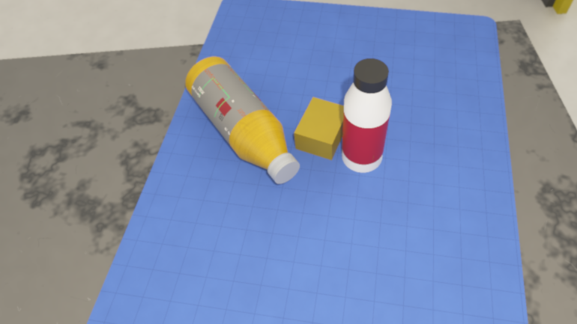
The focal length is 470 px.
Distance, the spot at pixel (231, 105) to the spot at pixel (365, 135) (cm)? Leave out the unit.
14.2
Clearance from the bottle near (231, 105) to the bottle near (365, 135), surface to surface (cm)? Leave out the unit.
5.0
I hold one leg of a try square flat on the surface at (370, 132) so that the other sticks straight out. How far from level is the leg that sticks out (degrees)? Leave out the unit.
0
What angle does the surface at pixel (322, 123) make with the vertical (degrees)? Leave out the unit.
90
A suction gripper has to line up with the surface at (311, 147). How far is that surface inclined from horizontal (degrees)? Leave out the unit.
90
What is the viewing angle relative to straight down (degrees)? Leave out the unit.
33
